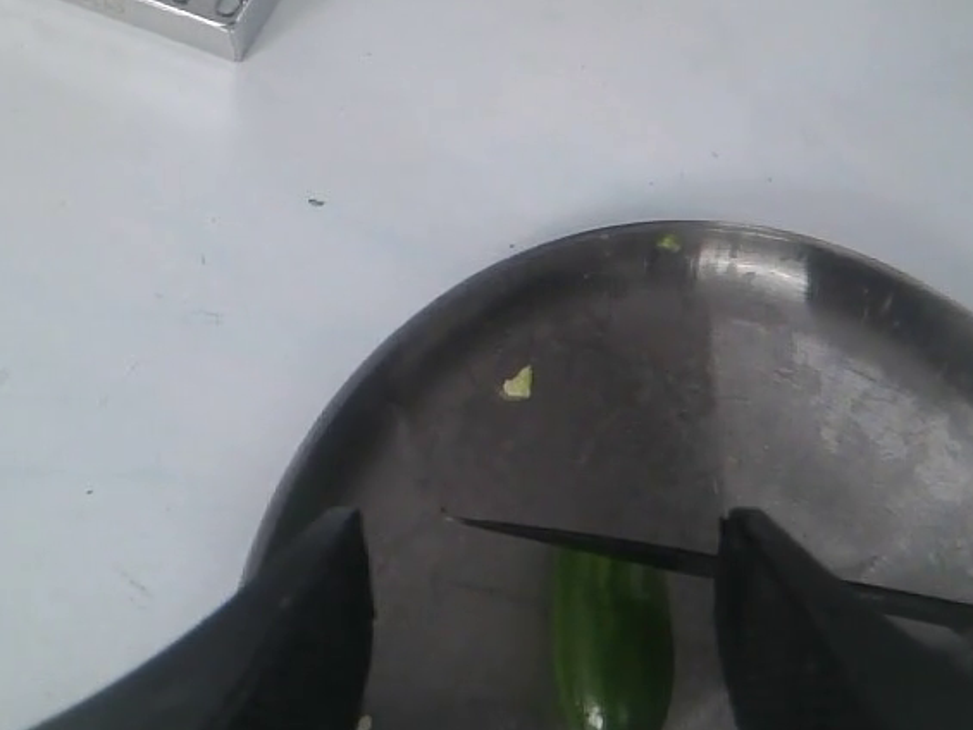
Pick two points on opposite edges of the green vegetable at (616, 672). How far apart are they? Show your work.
Actual size: about 2.9 cm
Edges: (553, 672), (674, 672)
Apparent size = 674 - 553 = 121 px
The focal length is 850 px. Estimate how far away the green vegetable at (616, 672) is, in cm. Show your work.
Depth = focal length * actual size / apparent size = 850 * 2.9 / 121 = 20.4 cm
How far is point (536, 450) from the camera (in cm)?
24.3
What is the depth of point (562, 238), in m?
0.263
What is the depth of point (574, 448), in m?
0.245
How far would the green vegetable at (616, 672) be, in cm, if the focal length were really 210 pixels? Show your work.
Depth = focal length * actual size / apparent size = 210 * 2.9 / 121 = 5.0 cm
